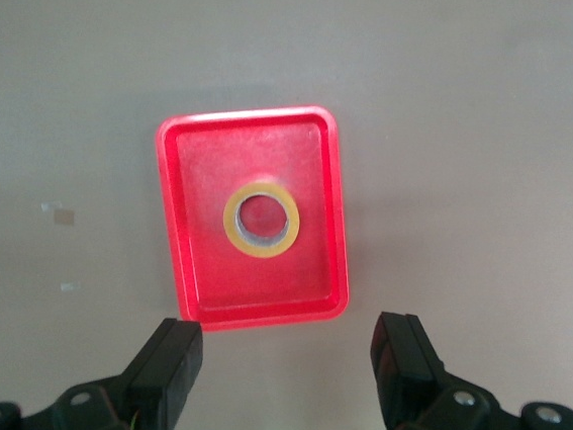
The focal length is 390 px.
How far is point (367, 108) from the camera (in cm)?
59.9
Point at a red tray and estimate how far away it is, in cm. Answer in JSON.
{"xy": [250, 178], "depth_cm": 60.6}
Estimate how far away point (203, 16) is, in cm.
56.6
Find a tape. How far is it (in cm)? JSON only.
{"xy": [257, 246], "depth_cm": 59.0}
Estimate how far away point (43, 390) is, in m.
0.64
